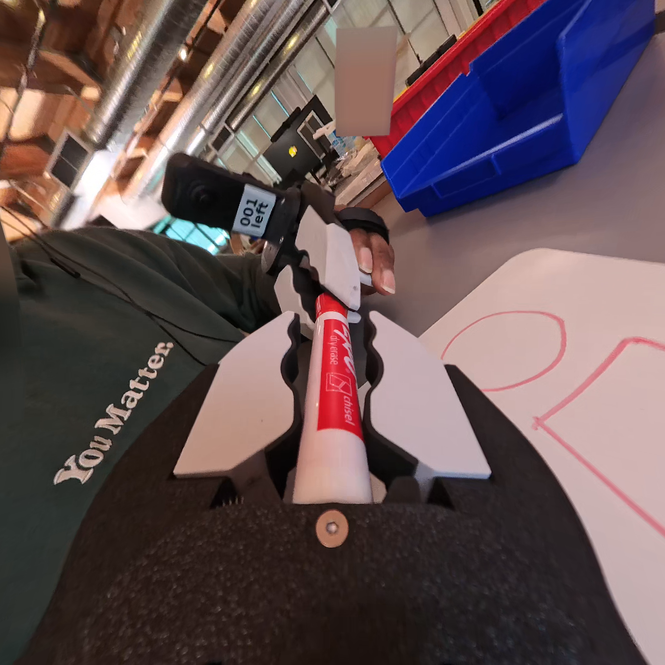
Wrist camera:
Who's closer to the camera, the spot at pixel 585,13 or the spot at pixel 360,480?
the spot at pixel 360,480
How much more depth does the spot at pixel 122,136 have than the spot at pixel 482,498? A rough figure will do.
3.27 m behind.
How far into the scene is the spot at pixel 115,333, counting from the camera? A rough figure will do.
Maybe 0.24 m.
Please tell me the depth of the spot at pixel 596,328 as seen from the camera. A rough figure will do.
Roughly 0.15 m.
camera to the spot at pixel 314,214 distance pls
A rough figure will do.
0.18 m from the camera.
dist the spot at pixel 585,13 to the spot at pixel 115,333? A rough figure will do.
Close to 0.47 m.
